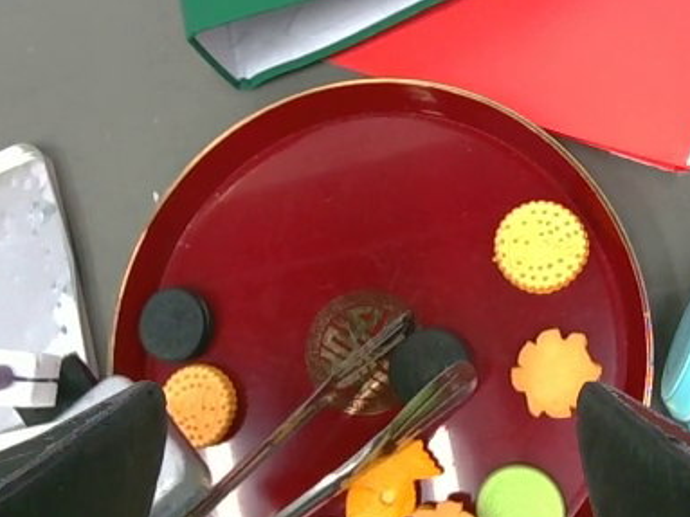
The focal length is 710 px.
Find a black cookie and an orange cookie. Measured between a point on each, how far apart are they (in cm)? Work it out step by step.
Black cookie: at (177, 317), depth ≈ 41.5 cm
Orange cookie: at (553, 368), depth ≈ 35.4 cm
Gap in the image plane ≈ 20.8 cm
Depth gap = 41.5 - 35.4 = 6.1 cm
Straight-line distance = √(gap in the image plane² + depth gap²) = √(20.8² + 6.1²) = 21.7 cm
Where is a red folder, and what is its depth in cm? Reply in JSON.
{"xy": [613, 38], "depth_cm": 36.1}
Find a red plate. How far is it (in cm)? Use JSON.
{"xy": [373, 186], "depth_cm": 40.8}
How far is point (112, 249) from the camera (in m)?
0.453
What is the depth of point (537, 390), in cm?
35.5
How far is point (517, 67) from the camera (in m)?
0.383
